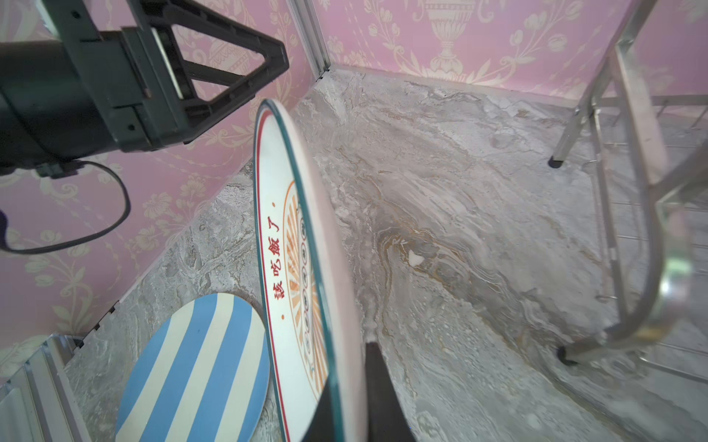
Query: closer to camera: the spot at x=571, y=308 or the spot at x=600, y=48?
A: the spot at x=571, y=308
B: the spot at x=600, y=48
Result: A: the spot at x=571, y=308
Query: Could you tell me how far apart the spot at x=208, y=216 and the spot at x=396, y=184 really are?
A: 34 cm
B: 115 cm
C: 63 cm
Result: A: 34 cm
Query: Depth of the spot at x=404, y=319 from the viewer?
A: 54 cm
B: 16 cm
C: 29 cm
Result: C: 29 cm
Query: distance camera the spot at x=114, y=364
A: 4 cm
B: 36 cm
C: 17 cm
D: 8 cm
Result: B: 36 cm
